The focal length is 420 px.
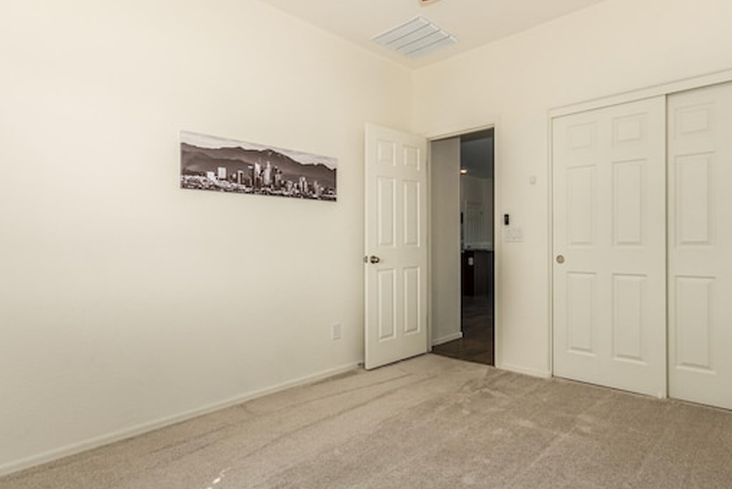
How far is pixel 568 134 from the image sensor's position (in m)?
3.17

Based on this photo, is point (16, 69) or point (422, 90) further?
point (422, 90)

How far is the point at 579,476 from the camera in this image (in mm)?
1877

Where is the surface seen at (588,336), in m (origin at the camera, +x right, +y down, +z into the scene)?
(1.71, 0.71, 3.10)

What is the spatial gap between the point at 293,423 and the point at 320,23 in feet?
9.76

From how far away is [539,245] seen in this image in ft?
10.9

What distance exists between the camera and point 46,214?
2302 mm

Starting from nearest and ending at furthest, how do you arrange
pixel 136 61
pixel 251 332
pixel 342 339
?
pixel 136 61 → pixel 251 332 → pixel 342 339

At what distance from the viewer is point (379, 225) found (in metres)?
3.75

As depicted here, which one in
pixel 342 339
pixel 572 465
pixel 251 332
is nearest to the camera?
pixel 572 465

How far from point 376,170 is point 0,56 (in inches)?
95.2

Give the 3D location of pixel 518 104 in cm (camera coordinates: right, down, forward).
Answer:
(129, -118, 344)

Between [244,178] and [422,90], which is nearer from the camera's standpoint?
[244,178]

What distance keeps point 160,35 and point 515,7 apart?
2441mm

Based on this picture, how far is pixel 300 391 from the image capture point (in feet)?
10.4

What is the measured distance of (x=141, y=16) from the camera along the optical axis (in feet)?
8.57

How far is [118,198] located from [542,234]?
116 inches

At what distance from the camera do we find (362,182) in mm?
3812

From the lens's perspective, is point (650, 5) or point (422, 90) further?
point (422, 90)

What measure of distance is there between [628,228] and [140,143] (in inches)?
128

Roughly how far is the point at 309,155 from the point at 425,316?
6.28ft

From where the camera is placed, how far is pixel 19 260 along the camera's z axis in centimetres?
224

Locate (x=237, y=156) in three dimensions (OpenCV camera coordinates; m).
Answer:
(-0.88, -0.61, 2.99)
